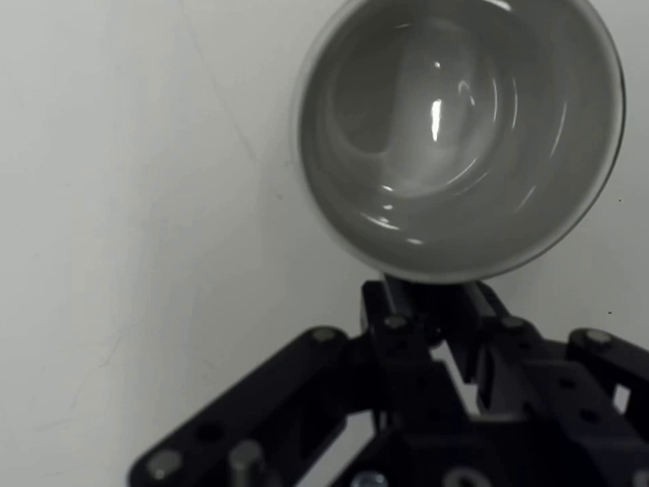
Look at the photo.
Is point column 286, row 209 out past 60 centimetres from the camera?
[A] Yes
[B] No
[B] No
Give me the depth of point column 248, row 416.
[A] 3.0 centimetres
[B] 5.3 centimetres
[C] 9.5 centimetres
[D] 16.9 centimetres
[C] 9.5 centimetres
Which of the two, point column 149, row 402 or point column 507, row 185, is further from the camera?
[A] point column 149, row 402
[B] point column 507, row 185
[A] point column 149, row 402
